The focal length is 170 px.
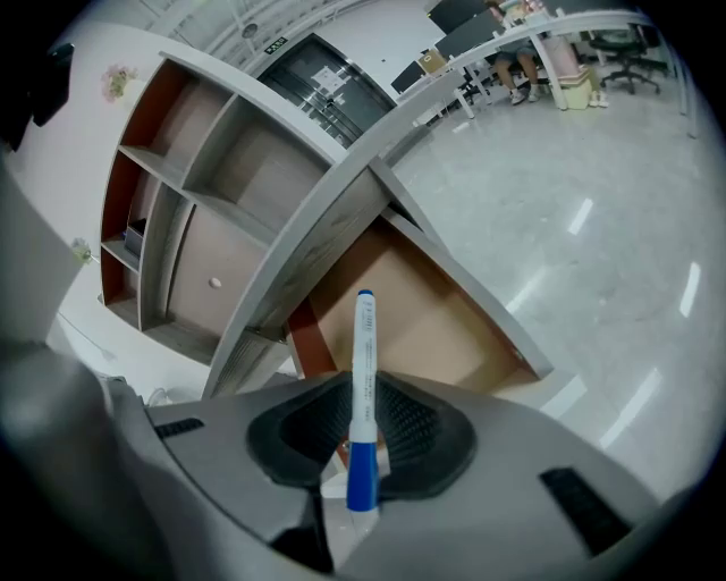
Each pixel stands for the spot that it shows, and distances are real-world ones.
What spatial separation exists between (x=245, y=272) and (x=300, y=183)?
0.266m

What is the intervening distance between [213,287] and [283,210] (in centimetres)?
29.8

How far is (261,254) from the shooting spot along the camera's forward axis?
15.27 inches

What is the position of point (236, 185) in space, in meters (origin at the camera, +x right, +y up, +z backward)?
(-0.278, 0.223, -0.285)

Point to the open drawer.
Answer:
(445,331)

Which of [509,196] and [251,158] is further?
[509,196]

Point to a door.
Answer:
[329, 85]

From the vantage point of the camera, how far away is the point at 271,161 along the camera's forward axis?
285 millimetres

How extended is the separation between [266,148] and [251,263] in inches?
10.79

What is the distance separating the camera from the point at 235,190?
28.9cm

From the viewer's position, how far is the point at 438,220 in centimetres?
79.1

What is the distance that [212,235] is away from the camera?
0.322 metres

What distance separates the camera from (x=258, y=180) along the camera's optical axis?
0.298 metres

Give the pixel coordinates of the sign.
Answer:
(276, 45)

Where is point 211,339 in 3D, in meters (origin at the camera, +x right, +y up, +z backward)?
(-0.489, -0.161, -0.426)

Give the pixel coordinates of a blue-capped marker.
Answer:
[363, 358]

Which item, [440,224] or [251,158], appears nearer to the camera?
[251,158]

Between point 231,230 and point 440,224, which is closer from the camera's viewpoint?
point 231,230

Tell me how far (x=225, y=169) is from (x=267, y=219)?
0.146 m

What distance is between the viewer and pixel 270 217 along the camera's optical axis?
346 mm

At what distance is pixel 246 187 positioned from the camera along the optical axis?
29.7 cm
